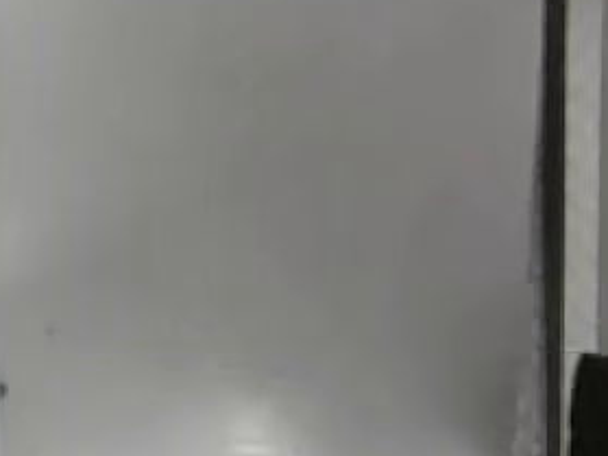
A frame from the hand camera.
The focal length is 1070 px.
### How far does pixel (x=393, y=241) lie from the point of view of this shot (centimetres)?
That's 12.8 cm.

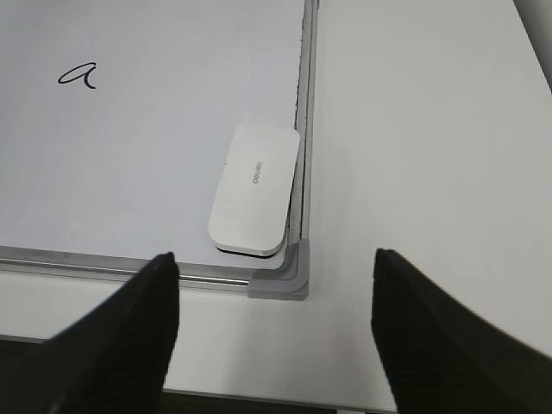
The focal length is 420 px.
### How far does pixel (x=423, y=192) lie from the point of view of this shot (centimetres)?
That's 39.1 cm.

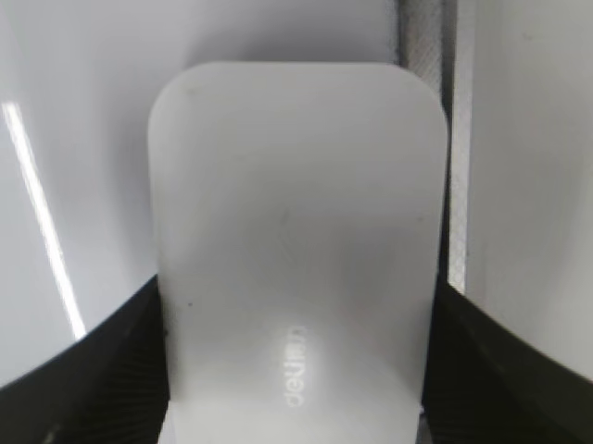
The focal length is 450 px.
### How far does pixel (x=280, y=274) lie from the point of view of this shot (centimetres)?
That's 9.5 cm.

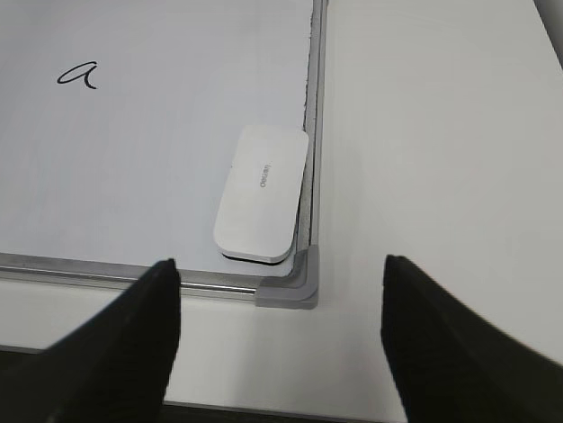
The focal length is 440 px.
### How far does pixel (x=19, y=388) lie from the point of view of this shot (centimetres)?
That's 6.7 cm.

